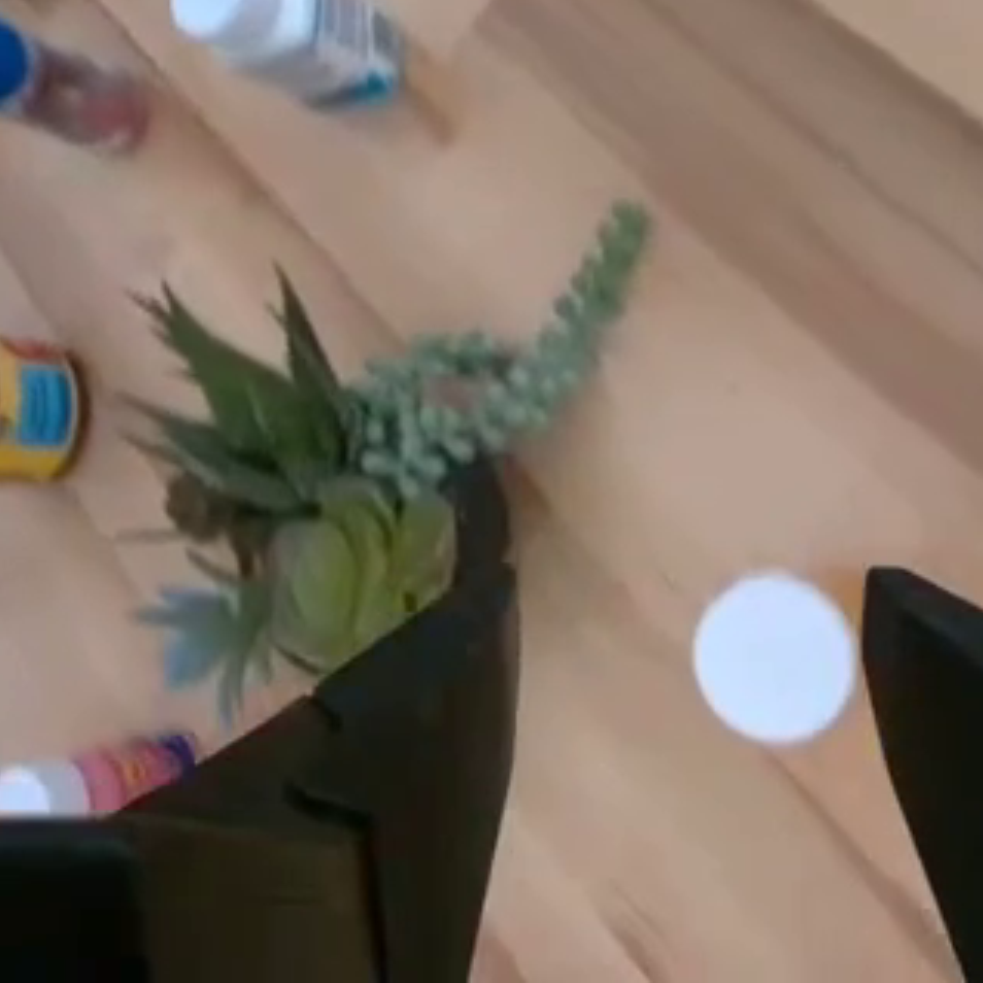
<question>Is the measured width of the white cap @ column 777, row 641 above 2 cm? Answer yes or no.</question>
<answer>Yes</answer>
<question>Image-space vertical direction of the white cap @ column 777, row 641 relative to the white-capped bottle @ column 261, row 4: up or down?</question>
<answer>Down</answer>
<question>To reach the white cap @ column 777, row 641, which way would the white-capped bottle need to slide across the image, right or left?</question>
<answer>Right</answer>
